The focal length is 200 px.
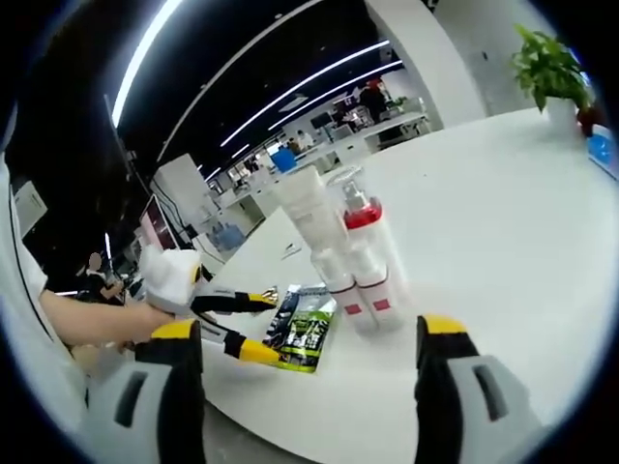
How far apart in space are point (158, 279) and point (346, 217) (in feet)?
0.705

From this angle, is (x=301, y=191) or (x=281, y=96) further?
(x=281, y=96)

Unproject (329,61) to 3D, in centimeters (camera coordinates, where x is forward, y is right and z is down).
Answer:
(318.4, 45.2, -360.7)

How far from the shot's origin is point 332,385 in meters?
0.168

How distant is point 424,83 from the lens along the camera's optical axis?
5.363ft

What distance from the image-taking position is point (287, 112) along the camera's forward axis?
4.754 metres

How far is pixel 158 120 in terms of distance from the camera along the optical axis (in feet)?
7.664

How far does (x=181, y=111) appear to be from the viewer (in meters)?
2.565

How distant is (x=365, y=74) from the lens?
378.5 centimetres

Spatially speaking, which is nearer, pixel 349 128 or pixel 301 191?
pixel 301 191

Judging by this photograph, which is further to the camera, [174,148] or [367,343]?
[174,148]

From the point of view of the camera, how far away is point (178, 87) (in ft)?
6.407

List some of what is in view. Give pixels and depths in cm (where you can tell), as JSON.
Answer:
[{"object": "sachet", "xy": [305, 330], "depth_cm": 25.6}, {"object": "potted plant", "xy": [547, 58]}]

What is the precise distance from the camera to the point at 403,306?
21.0 cm

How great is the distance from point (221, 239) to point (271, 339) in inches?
138.49

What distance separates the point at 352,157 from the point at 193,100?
8.952 ft

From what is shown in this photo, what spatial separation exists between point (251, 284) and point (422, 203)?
16.78 inches

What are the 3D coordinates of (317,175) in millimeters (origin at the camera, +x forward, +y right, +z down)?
(189, 9, -53)
